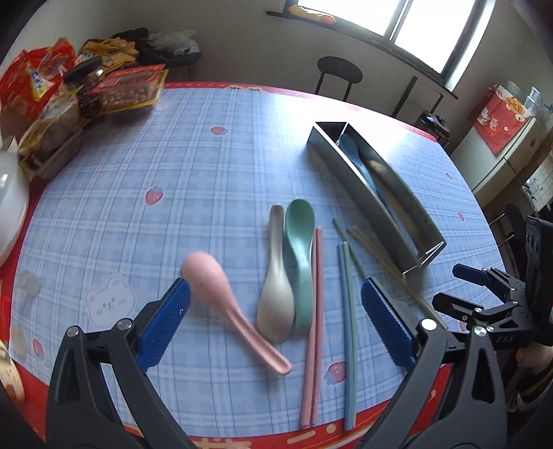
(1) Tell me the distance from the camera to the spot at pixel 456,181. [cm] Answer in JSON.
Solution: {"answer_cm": 46.5}
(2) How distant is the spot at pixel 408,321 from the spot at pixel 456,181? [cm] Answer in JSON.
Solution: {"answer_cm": 65.4}
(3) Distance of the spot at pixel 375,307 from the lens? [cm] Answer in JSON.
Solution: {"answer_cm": 8.9}
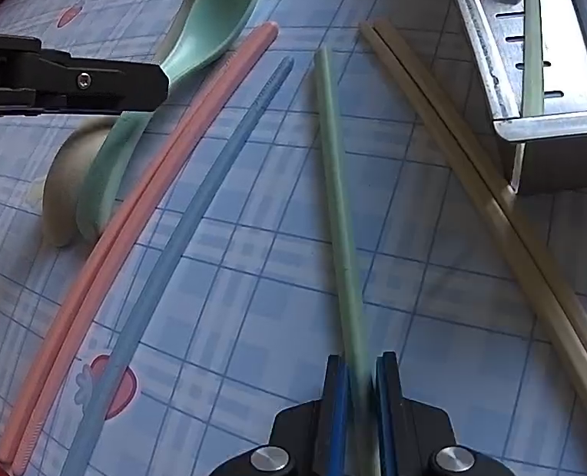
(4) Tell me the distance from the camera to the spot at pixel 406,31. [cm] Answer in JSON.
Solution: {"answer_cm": 18.3}
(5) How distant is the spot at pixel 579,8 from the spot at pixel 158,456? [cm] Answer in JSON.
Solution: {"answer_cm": 23.9}
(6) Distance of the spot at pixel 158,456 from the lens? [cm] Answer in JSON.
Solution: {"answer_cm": 14.0}
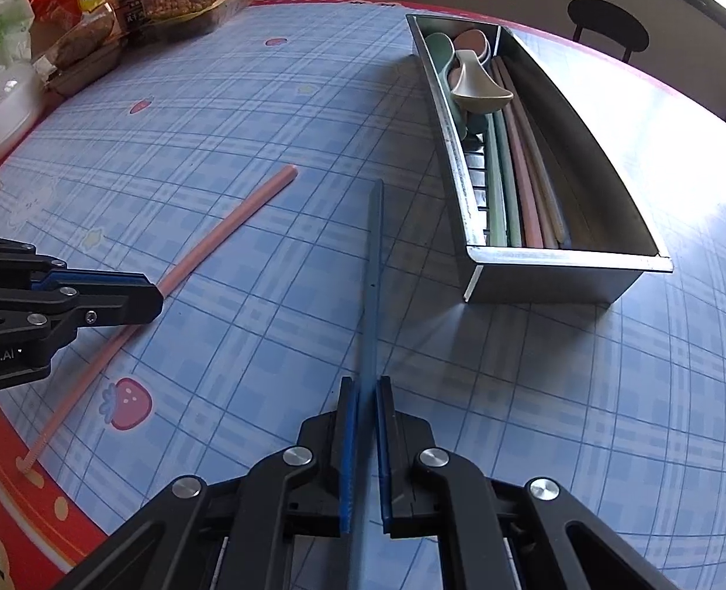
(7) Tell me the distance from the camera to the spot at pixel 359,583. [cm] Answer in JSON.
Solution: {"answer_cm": 9.5}
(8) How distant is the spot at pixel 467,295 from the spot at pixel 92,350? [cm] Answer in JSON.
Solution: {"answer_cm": 18.1}
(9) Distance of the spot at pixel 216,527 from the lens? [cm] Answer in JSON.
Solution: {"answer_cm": 6.2}
